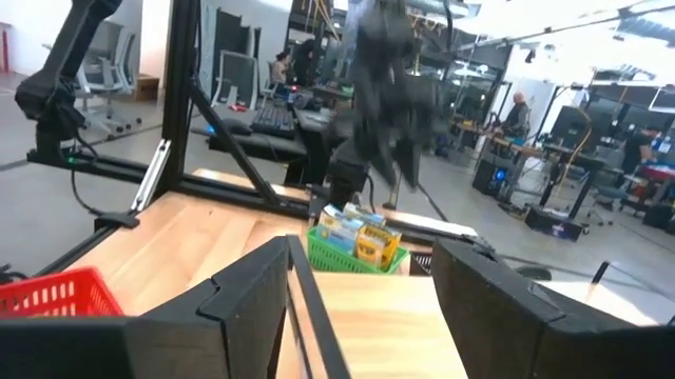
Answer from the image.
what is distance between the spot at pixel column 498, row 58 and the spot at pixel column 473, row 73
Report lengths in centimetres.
37.3 centimetres
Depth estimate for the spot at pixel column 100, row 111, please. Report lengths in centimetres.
362.0 centimetres
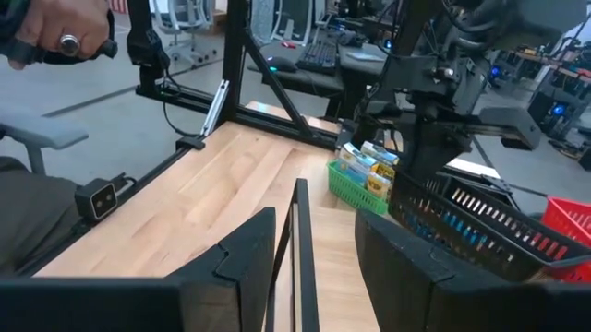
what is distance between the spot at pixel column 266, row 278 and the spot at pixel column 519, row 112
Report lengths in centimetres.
27.9 centimetres
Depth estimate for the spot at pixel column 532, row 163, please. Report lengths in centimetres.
310.7 centimetres
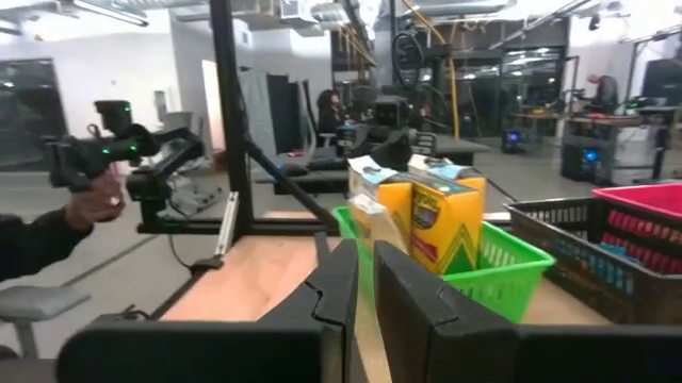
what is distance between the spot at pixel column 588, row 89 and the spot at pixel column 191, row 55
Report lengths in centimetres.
555.5 centimetres
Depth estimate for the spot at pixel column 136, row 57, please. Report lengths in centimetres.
445.7 centimetres
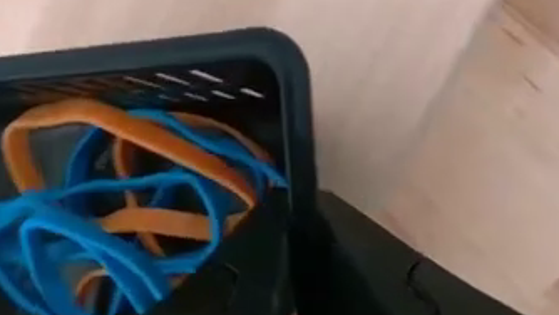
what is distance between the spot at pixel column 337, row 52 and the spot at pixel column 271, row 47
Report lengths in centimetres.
6.1 centimetres
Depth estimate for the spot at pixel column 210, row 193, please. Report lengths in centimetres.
14.3 centimetres
